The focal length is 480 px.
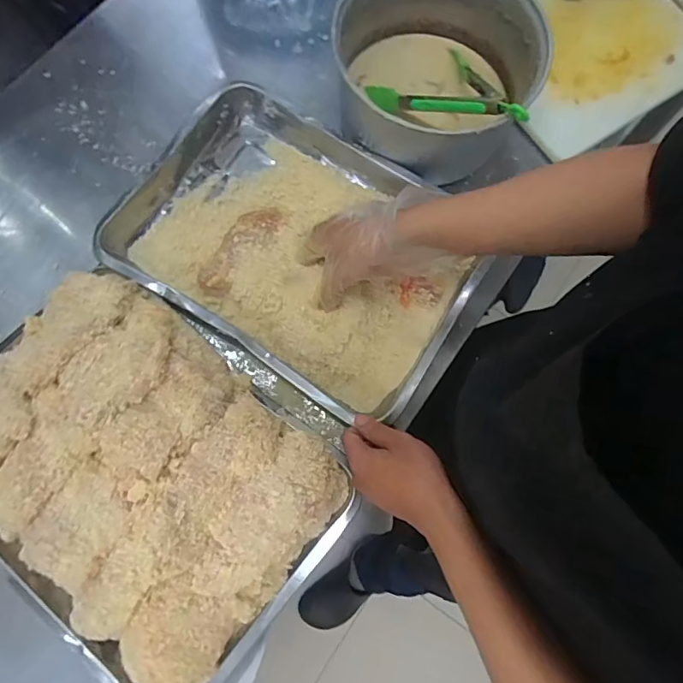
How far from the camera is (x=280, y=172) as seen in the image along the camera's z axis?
0.593 m

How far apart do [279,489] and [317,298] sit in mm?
200

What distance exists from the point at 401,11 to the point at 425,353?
1.434ft

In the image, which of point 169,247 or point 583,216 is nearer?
point 583,216

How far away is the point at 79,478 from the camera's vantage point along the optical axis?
434 millimetres

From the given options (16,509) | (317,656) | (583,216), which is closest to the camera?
(583,216)

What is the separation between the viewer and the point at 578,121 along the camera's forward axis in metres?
0.630

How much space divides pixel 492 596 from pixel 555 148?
566mm

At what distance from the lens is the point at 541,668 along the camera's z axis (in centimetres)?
30.8

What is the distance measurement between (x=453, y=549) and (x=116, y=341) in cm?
34.5

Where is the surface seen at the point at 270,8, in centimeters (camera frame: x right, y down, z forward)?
(-9.7, -46.0, 66.2)

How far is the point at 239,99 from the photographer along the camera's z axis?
58.5 cm

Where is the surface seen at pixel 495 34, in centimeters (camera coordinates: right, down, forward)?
(18.8, -37.4, 58.5)

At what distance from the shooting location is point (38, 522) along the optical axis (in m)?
0.425

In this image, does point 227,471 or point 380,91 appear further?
point 380,91

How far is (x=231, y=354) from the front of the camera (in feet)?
1.798

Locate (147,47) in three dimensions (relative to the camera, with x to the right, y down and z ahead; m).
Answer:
(-0.262, -0.398, 0.650)

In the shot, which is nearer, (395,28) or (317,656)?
(395,28)

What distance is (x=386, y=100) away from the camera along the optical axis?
586 mm

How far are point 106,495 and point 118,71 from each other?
0.541 m

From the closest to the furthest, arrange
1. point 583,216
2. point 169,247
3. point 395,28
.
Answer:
point 583,216, point 169,247, point 395,28

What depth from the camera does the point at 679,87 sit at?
0.661 metres

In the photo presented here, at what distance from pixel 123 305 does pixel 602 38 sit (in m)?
0.696
